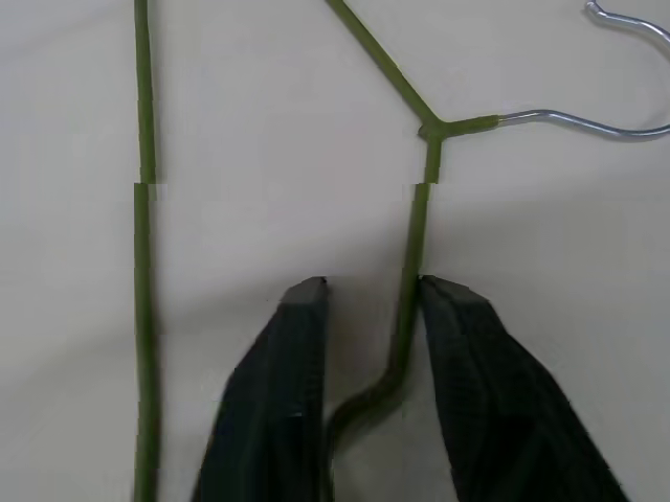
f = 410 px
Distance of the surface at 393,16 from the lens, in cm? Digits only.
13.1

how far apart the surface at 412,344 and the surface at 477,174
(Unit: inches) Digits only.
1.9

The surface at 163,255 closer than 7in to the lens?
yes

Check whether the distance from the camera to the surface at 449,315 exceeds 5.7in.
no

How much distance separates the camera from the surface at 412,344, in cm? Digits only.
9.8

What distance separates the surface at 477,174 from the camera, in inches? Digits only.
4.3

